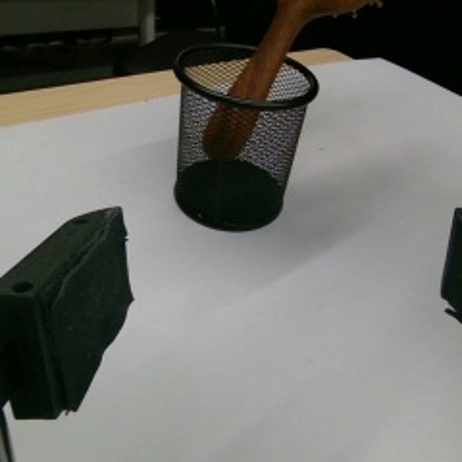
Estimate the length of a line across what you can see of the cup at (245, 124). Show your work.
Physical size ≈ 12.8 cm
Edges: (245, 47), (245, 230)
Size in the image = 230 − 47 = 183 px
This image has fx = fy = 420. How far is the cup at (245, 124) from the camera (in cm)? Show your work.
Distance from the camera = focal length × physical size / size in the image = 420 × 12.8 / 183 = 29.4 cm
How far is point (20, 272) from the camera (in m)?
0.07
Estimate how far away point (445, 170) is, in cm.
40.8
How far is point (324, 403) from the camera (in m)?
0.21
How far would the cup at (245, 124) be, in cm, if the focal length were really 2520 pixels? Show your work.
Distance from the camera = focal length × physical size / size in the image = 2520 × 12.8 / 183 = 176.3 cm
